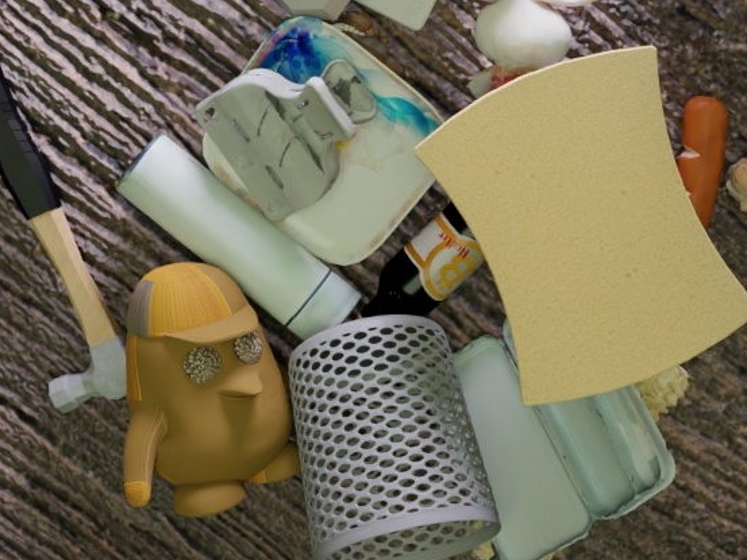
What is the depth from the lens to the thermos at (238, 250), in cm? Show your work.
Edges: (135, 159), (340, 323)
Real size parallel to the image plane ≈ 23.2 cm
Size in the image = √((340 - 135)² + (323 - 159)²) = 263 px
Focal length ≈ 1240 px
Distance from the camera = focal length · real size / size in the image = 1240 · 23.2 / 263 = 109.4 cm
